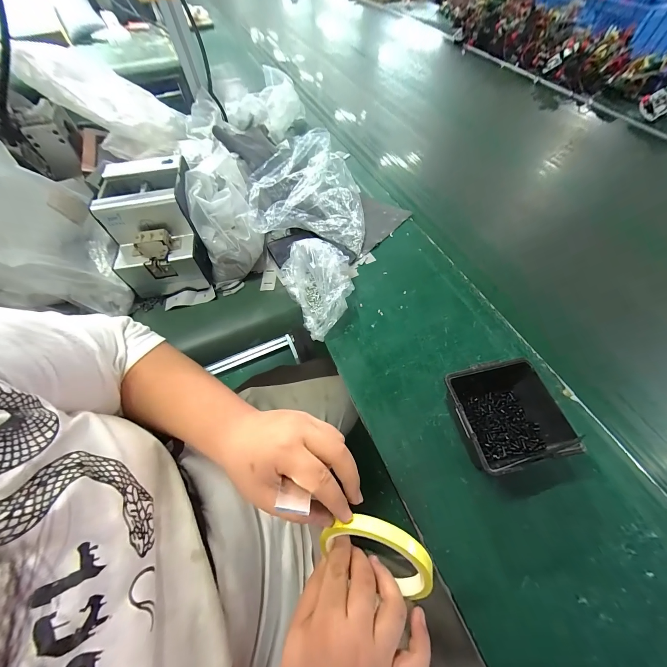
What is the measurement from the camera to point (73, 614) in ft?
0.542

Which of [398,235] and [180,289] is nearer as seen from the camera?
[180,289]

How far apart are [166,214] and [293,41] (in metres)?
1.362

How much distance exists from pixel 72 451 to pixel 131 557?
0.283 ft

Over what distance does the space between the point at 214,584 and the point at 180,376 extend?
20.1cm

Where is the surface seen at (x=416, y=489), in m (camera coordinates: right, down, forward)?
(0.102, 0.191, 0.347)

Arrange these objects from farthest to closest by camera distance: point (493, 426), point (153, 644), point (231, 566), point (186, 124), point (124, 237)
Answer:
1. point (186, 124)
2. point (124, 237)
3. point (493, 426)
4. point (231, 566)
5. point (153, 644)

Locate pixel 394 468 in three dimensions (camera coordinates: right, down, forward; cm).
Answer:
(7.7, 17.1, 35.8)

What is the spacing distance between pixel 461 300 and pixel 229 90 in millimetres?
1222

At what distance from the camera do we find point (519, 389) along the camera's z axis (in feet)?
1.277

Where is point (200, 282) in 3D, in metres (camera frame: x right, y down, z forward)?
(-0.236, -0.090, 0.504)

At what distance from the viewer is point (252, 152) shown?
0.582m

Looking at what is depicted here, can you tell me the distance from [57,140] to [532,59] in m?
1.531

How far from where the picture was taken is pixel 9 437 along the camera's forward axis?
175 millimetres

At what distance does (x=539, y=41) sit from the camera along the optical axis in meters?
1.033

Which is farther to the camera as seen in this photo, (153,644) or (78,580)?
(153,644)

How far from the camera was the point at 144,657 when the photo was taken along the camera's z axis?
7.31 inches

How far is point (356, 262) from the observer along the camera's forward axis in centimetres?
54.6

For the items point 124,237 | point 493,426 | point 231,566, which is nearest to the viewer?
point 231,566

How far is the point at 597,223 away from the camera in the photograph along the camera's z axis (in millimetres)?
1019

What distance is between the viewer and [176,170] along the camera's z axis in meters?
0.456

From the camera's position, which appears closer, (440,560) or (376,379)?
(440,560)

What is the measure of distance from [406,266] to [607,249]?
0.465m
